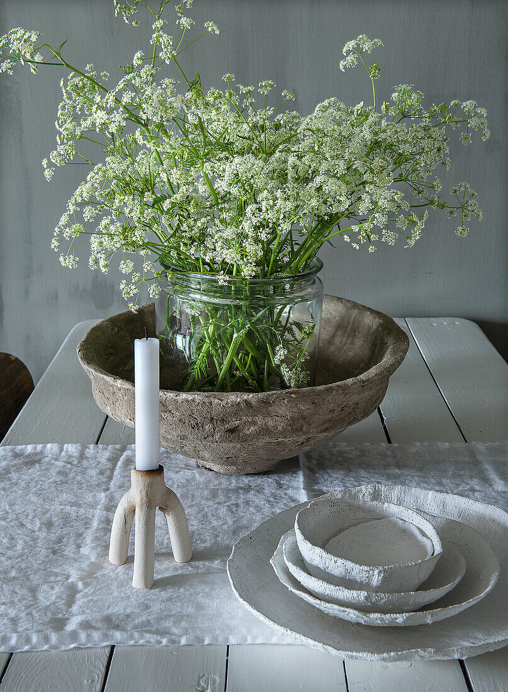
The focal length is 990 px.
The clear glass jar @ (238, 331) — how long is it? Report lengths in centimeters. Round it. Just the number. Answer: 17
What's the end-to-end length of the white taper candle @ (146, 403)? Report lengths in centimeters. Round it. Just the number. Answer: 12
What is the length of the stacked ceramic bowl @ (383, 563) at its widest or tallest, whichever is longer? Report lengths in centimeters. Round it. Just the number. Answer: 19
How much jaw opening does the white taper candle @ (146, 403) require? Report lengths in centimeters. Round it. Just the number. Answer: 2
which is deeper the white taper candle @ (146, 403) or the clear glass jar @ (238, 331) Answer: clear glass jar
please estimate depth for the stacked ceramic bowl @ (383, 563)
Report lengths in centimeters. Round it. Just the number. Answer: 89
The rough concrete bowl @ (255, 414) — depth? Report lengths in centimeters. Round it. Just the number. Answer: 98
